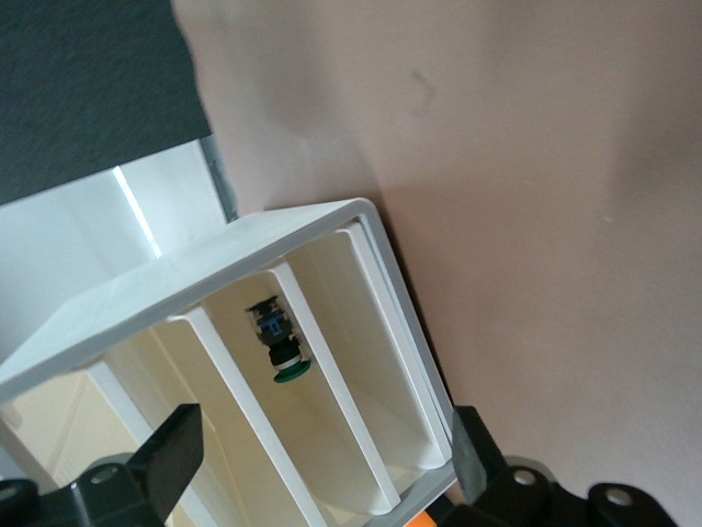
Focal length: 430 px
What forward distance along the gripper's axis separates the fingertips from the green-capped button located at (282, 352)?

Looks like 23.6 centimeters.

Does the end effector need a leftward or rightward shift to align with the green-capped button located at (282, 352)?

The answer is left.

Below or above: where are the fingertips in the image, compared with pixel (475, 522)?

The fingertips appear above pixel (475, 522) in the image.

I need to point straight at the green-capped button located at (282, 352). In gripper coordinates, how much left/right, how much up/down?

Move the gripper 5.8 centimeters left and 3.9 centimeters down.

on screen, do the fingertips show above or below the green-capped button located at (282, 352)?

In the frame, the fingertips are below the green-capped button located at (282, 352).

